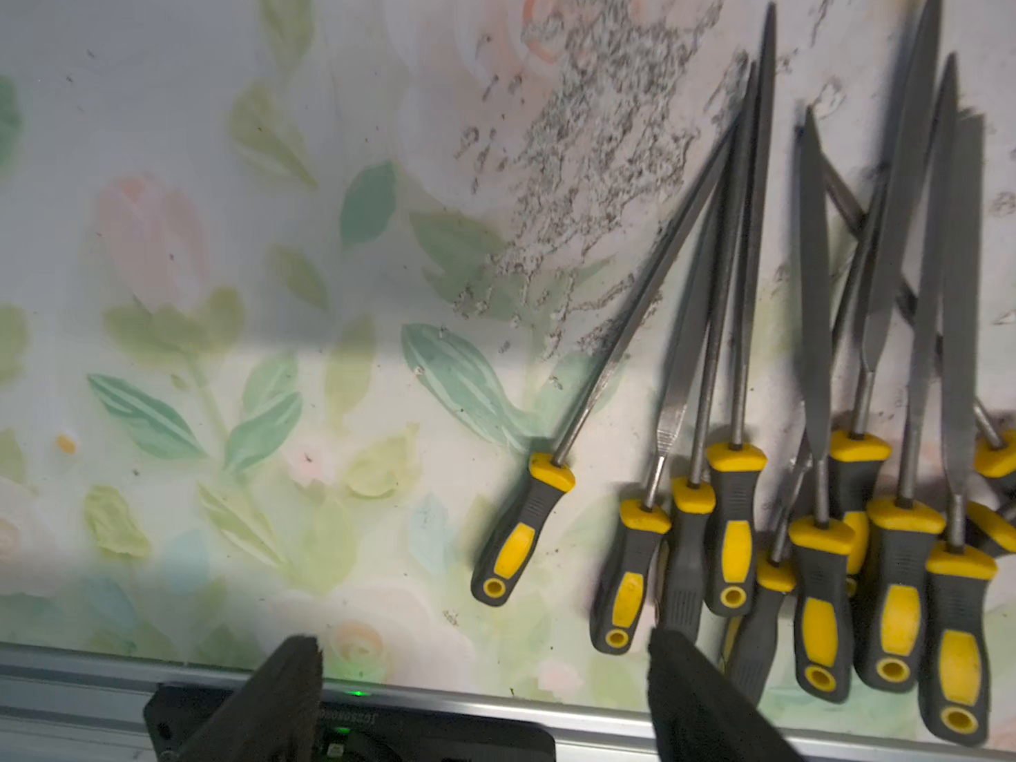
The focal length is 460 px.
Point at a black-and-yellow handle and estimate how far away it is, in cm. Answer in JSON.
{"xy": [508, 550], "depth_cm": 17.2}
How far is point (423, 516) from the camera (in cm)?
18.6
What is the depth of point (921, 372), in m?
0.14
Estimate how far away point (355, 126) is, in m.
0.14
